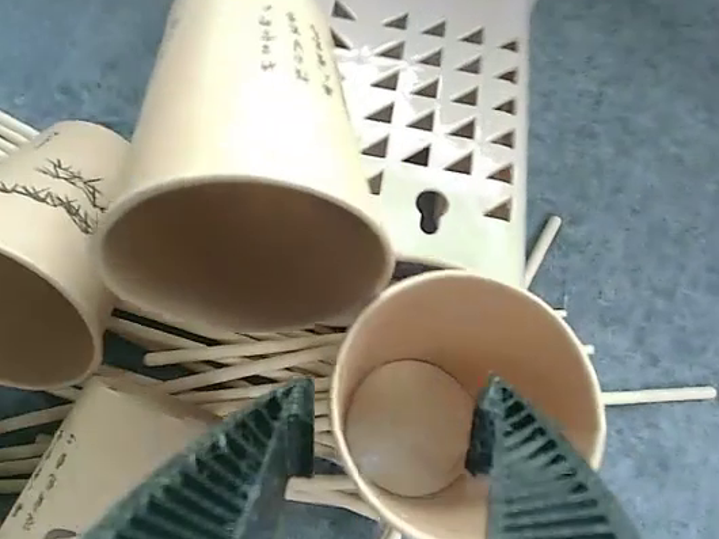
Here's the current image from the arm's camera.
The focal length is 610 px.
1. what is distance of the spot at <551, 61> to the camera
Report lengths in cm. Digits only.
33.6
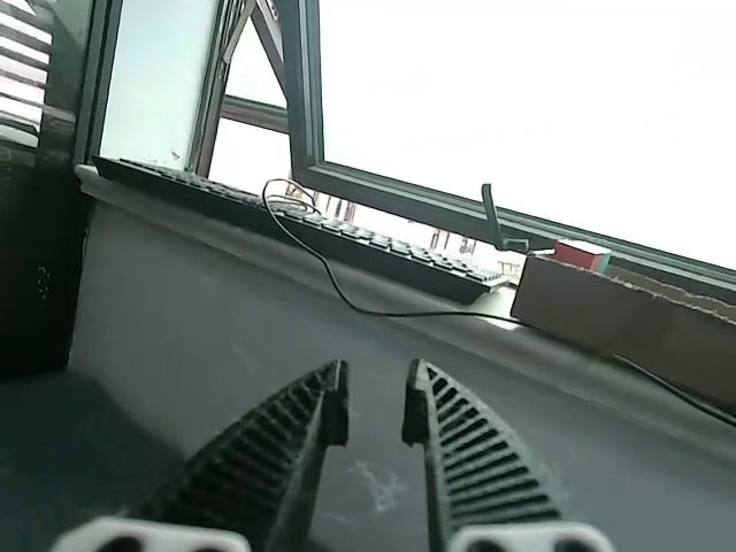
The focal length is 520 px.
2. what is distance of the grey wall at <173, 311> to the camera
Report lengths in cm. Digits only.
56.5
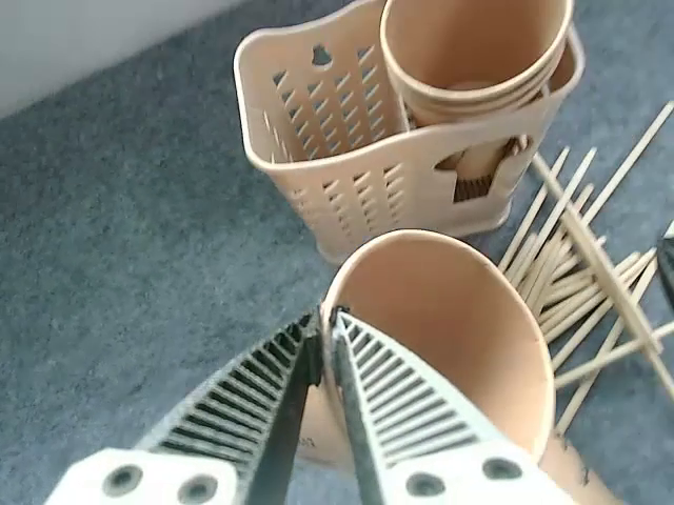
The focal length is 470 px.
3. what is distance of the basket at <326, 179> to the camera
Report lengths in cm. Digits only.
22.6
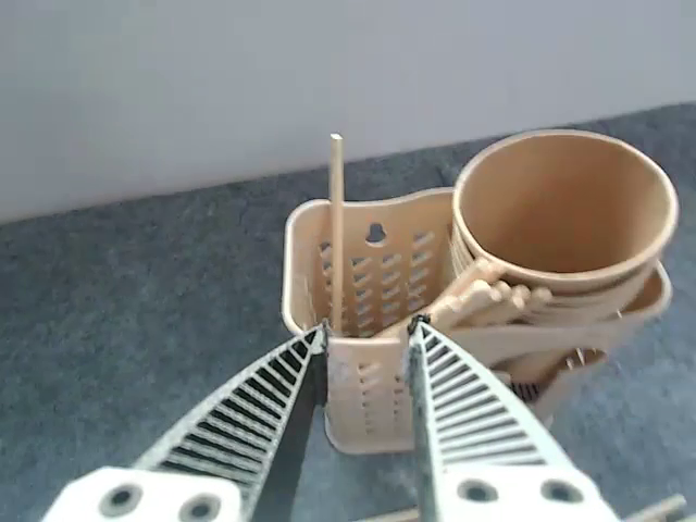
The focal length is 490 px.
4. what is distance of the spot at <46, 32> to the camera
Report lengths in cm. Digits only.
33.6
